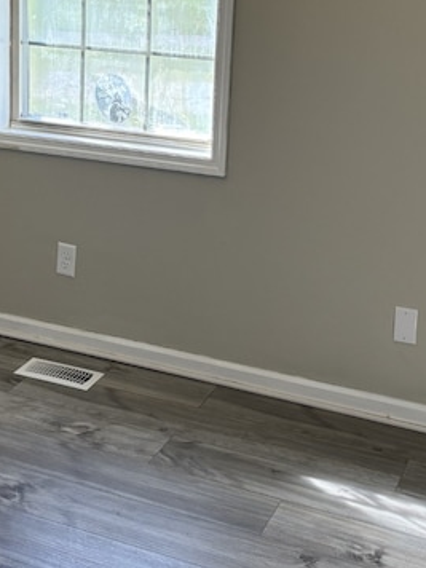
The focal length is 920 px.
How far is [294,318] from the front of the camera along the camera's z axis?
10.8ft

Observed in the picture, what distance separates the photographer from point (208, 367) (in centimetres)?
344

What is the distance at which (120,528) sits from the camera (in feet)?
8.57

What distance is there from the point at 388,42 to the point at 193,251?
99 centimetres

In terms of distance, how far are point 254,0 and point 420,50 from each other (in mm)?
553

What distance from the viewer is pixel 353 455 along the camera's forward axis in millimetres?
3048

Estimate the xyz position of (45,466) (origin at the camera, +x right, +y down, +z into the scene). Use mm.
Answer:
(-504, 539, 2847)

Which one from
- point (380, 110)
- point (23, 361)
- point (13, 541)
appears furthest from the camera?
point (23, 361)

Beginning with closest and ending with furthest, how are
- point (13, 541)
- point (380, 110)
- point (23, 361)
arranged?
point (13, 541) → point (380, 110) → point (23, 361)

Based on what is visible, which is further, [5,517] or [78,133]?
[78,133]

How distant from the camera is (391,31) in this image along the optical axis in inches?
113

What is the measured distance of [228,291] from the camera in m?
3.34

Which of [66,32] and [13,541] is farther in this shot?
[66,32]

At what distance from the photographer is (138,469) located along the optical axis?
2.88 m

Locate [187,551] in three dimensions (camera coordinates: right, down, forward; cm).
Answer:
(-7, 68, 255)

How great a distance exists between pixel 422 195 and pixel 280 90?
56 centimetres

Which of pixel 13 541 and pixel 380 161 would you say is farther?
pixel 380 161

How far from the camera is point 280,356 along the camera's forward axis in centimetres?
335

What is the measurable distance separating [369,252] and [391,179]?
258 millimetres

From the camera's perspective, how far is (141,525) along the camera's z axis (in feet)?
8.63

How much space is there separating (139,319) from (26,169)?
0.71 meters

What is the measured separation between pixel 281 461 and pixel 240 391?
0.45m

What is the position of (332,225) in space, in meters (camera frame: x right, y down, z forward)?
(0.39, -0.20, 3.14)
